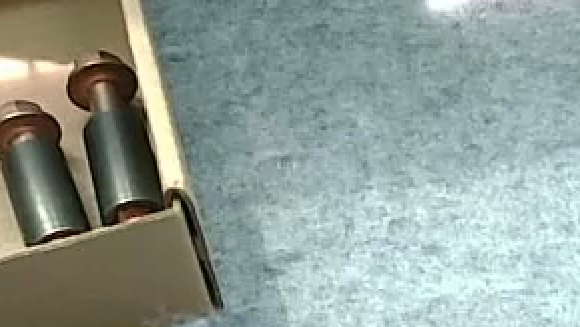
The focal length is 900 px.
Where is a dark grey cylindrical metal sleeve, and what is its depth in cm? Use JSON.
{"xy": [49, 209], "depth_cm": 23.8}
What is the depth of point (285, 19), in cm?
30.0
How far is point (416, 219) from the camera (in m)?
0.256
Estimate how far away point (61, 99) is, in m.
0.281
